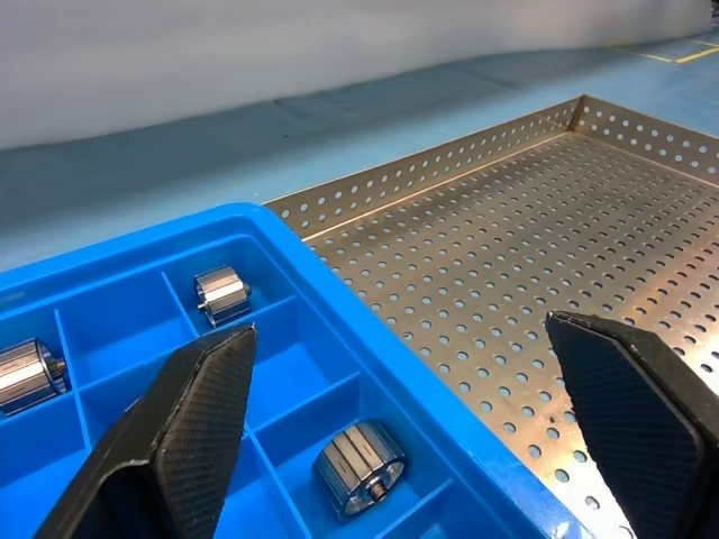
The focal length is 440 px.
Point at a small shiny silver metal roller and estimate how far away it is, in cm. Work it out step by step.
Position in the image: (223, 294)
Edge pixels: (199, 304), (246, 283)
Size in the image = sqrt((246 - 199)^2 + (304 - 283)^2) = 51 px
Physical size ≈ 2.7 cm
Distance = focal length * physical size / size in the image = 440 * 2.7 / 51 = 23.3 cm
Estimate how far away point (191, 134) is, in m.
0.44
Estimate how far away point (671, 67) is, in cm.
69.9
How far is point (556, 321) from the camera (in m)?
0.10
